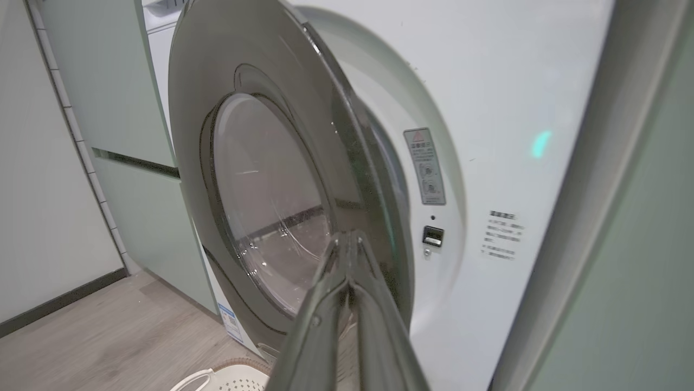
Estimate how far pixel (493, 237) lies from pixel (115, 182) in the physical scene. 0.997 meters
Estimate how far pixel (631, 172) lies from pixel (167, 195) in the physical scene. 0.749 meters
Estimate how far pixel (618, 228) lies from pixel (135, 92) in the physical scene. 0.748 meters
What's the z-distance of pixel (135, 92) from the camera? 0.512 meters
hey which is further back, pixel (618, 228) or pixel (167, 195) pixel (167, 195)
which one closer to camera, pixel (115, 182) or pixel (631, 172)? pixel (631, 172)
